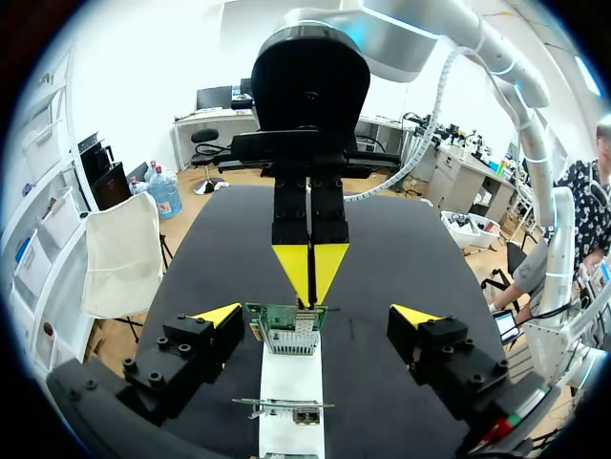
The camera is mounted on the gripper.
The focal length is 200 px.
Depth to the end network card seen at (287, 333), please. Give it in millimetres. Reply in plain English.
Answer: I'd estimate 176 millimetres.
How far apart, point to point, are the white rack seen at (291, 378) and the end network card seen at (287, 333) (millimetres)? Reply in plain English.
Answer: Around 97 millimetres.
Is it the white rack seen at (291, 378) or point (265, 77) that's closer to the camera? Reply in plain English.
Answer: It looks like point (265, 77) is nearer.
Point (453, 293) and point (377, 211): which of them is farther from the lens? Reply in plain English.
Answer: Point (377, 211) lies farther out.
